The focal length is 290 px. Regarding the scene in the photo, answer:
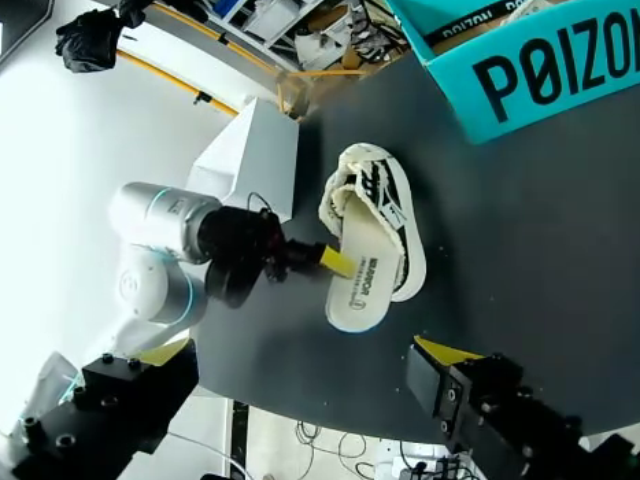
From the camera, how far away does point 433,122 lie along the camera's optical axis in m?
0.409

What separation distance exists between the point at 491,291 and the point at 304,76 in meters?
2.354

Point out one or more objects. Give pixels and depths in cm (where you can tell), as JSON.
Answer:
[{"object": "shoebox", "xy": [550, 47]}, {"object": "shoe", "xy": [374, 239], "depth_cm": 32.5}]

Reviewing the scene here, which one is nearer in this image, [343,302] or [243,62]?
[343,302]

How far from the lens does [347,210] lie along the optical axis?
351 millimetres

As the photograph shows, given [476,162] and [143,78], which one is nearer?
[476,162]

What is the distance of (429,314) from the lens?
0.325 meters

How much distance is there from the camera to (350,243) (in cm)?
33.1

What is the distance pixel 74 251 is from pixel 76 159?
0.555 meters

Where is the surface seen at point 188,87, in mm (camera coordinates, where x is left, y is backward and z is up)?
(699, -1286, 832)

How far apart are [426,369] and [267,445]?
180.1 centimetres

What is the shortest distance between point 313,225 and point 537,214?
0.385 m

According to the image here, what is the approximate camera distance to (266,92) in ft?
7.226

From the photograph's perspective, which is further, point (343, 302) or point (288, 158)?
point (288, 158)

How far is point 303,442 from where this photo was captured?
1242 millimetres

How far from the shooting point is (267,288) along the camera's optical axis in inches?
22.87

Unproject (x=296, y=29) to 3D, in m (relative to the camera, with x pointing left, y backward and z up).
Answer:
(0.184, -2.124, 1.924)

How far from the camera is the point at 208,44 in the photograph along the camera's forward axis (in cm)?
176.5
